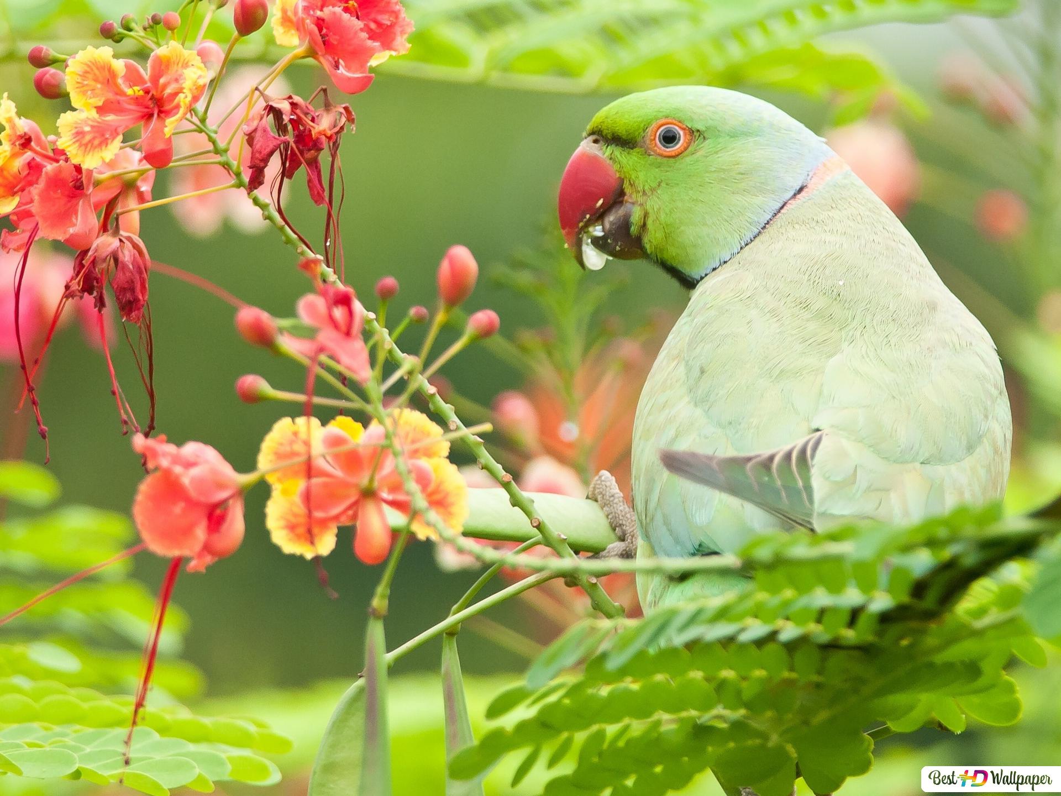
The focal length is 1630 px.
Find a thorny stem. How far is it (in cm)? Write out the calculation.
Location: (505, 484)
Opposite edges: (365, 318), (609, 616)
Apparent size = √((609 - 365)² + (616 - 318)²) = 385 px
Real size ≈ 6.7 cm
Depth = focal length · real size / apparent size = 1630 · 6.7 / 385 = 28.4 cm
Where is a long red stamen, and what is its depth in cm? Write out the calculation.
Location: (19, 341)
Opposite edges: (30, 232), (45, 462)
Apparent size = √((45 - 30)² + (462 - 232)²) = 230 px
Real size ≈ 4.2 cm
Depth = focal length · real size / apparent size = 1630 · 4.2 / 230 = 29.8 cm
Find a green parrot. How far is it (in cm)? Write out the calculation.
Location: (779, 336)
Opposite edges: (643, 94), (881, 519)
Apparent size = √((881 - 643)² + (519 - 94)²) = 487 px
Real size ≈ 10.7 cm
Depth = focal length · real size / apparent size = 1630 · 10.7 / 487 = 35.8 cm
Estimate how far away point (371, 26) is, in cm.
29.3
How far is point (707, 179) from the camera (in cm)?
41.8
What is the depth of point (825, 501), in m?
0.32
